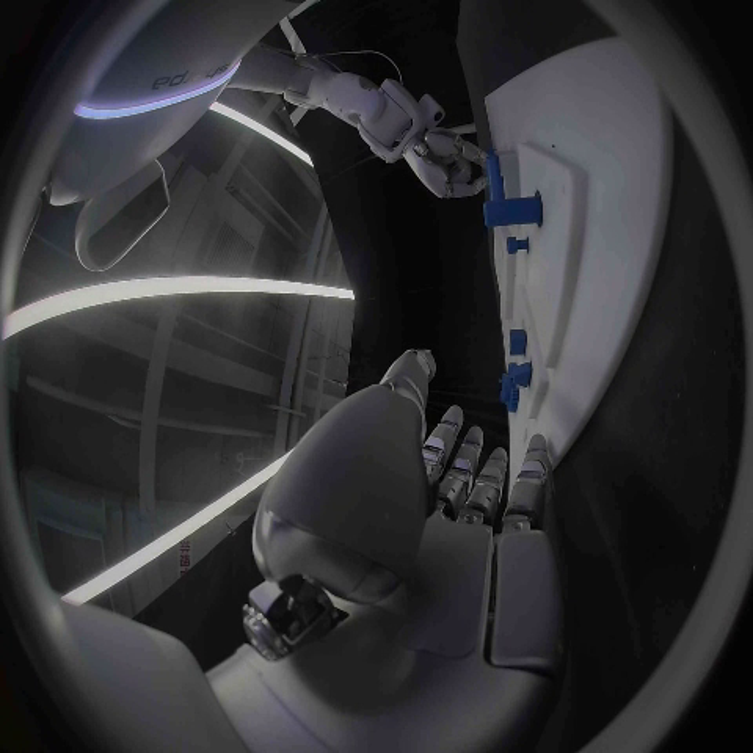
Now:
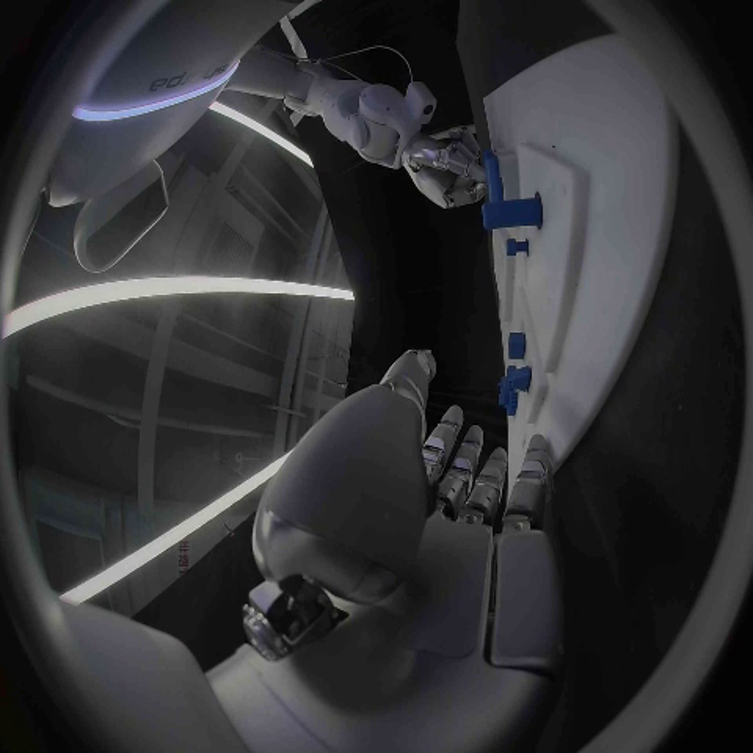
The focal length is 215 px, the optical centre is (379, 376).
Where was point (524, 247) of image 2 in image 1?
[525, 245]
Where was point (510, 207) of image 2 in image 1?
[511, 206]
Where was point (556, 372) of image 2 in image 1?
[556, 368]
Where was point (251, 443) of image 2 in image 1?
[252, 442]
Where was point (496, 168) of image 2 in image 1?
[497, 167]
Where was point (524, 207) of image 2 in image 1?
[525, 206]
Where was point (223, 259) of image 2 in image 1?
[223, 259]
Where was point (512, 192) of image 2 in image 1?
[512, 190]
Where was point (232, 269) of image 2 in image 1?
[233, 268]
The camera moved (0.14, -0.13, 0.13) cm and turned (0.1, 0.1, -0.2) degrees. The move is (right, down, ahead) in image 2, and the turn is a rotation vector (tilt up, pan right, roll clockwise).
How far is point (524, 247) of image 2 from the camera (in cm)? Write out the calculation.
Match in image 1: (525, 245)
Lens distortion: too large to triangulate
Estimated depth ≈ 11.7 cm
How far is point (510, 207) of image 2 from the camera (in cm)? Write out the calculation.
Match in image 1: (511, 206)
Lens distortion: too large to triangulate
Estimated depth ≈ 8.8 cm
